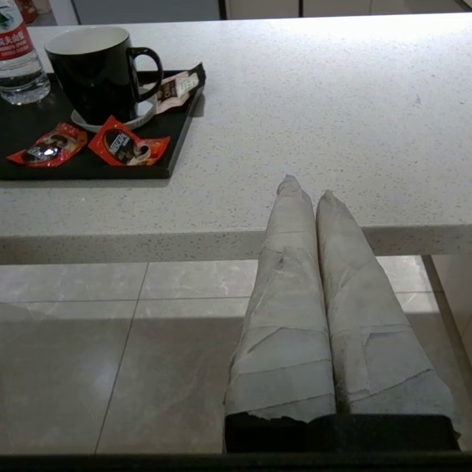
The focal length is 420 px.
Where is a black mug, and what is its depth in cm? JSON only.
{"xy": [90, 53], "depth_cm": 43.2}
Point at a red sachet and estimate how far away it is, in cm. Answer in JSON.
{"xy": [117, 145], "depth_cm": 44.7}
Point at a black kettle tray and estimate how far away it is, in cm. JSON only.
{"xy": [9, 125], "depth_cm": 52.5}
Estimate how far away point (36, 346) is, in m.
1.284
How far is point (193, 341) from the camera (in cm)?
128.8
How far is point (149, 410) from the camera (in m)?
1.145
